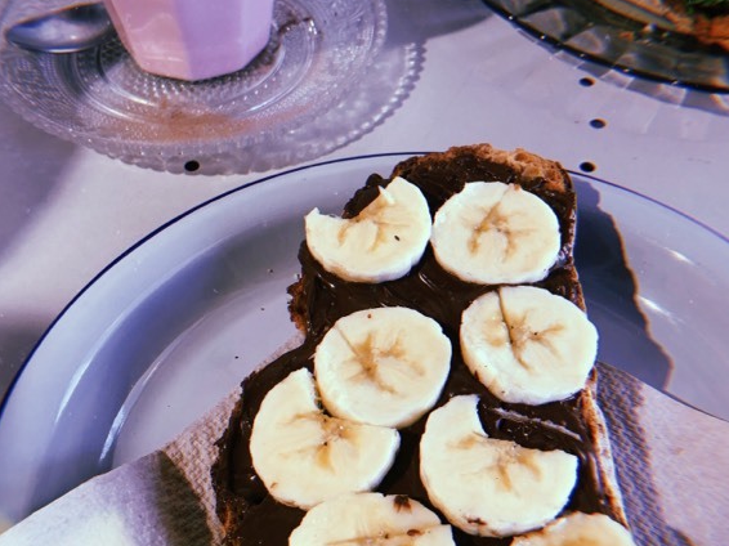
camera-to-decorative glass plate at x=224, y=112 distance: 0.34 metres
